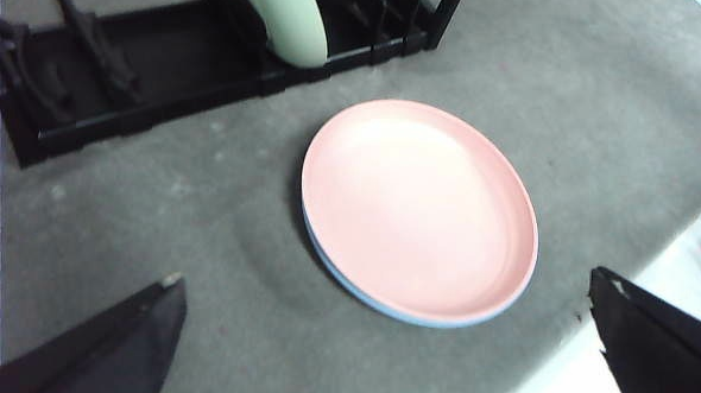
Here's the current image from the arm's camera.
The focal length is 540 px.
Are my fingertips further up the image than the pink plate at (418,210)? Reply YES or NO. NO
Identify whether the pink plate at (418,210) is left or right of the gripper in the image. right
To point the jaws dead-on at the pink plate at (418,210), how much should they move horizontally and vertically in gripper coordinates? right: 2.4 centimeters and down: 13.0 centimeters
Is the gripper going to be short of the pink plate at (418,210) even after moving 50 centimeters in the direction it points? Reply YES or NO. NO
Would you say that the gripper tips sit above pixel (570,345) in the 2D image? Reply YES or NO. YES
